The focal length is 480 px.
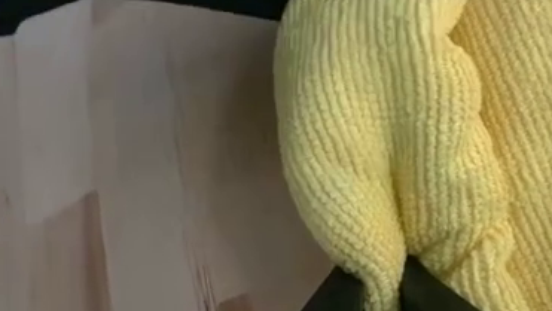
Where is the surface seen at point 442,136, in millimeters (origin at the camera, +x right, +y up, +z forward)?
(34, 4, 96)

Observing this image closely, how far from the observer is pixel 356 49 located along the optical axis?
10.8 centimetres

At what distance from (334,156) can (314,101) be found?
0.013m

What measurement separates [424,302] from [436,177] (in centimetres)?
2.8

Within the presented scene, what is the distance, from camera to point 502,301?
3.43 inches

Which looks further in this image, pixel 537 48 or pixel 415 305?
pixel 537 48

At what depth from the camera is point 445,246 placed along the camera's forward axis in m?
0.091

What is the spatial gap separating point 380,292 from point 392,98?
0.041 meters

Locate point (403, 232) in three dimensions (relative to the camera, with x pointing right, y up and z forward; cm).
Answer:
(2.6, -1.6, 9.7)

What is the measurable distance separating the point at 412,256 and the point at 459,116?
1.19 inches

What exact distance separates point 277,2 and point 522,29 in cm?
6.0

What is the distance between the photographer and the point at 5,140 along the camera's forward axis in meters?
0.224

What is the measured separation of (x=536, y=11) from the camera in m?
0.106

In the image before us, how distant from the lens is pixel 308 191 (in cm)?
10.0

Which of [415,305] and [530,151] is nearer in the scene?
[415,305]

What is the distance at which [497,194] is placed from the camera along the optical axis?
9.3 centimetres

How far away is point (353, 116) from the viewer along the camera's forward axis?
0.103m

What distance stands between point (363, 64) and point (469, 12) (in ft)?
0.098

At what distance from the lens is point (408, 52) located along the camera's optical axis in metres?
0.103

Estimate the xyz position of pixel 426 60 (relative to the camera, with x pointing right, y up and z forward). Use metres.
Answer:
(0.032, 0.020, 0.101)
